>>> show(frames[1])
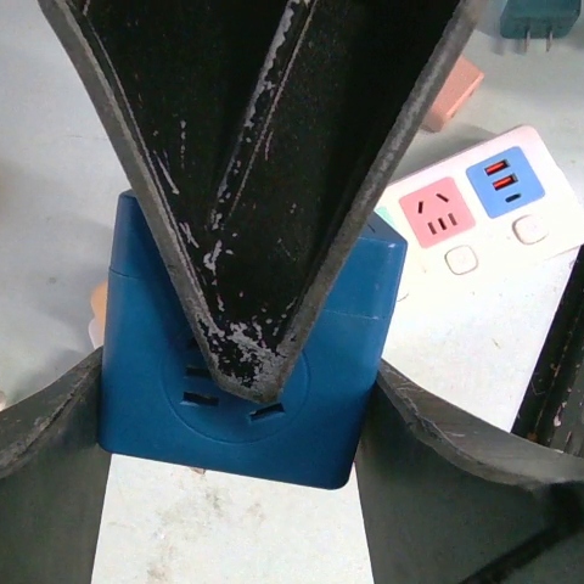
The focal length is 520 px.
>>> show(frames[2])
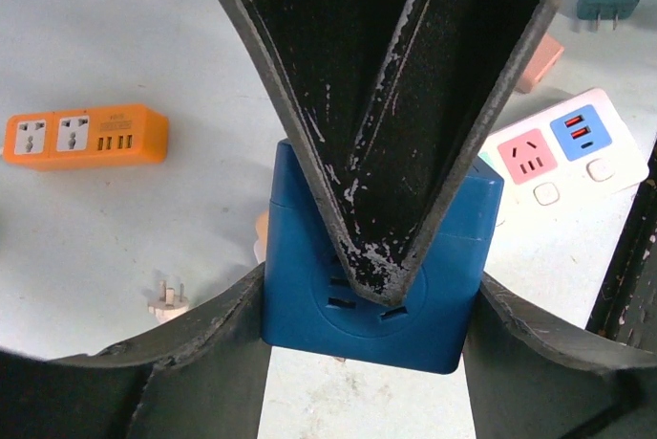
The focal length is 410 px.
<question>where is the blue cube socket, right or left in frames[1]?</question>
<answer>Right</answer>
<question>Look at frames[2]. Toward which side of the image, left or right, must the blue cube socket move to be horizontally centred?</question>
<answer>Left</answer>
